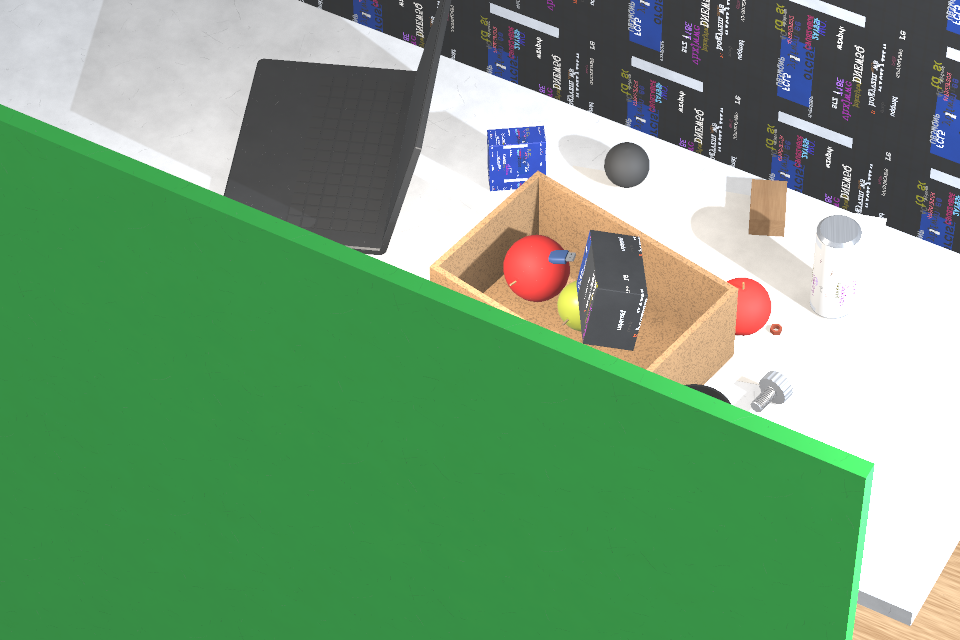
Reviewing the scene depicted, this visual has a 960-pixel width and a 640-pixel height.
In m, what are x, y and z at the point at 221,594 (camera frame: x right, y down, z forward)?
(-0.308, 0.327, 3.731)

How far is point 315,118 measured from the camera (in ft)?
13.027

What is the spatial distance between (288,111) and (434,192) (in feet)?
0.752

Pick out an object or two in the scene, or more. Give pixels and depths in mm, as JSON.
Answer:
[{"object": "bolt", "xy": [772, 390], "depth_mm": 3650}, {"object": "box", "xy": [515, 156], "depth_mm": 3857}]

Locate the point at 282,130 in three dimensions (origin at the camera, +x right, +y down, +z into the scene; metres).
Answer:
(-0.250, -0.240, 3.959)

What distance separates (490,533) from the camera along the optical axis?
3.339 meters

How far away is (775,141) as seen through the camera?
4.284 metres

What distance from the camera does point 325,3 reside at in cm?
457.2

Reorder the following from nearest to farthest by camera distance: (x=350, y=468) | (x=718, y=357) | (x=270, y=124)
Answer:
(x=350, y=468), (x=718, y=357), (x=270, y=124)

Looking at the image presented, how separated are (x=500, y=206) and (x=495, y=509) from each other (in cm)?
53.5

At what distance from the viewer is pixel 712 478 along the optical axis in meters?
3.066

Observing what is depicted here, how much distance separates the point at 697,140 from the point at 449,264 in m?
0.787

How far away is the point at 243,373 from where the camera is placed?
11.052 ft

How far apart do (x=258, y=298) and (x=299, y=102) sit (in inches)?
30.72

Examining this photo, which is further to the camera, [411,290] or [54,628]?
[54,628]

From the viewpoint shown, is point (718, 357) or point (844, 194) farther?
point (844, 194)

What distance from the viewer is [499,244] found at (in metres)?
3.755

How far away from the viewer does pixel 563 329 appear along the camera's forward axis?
374.6 cm
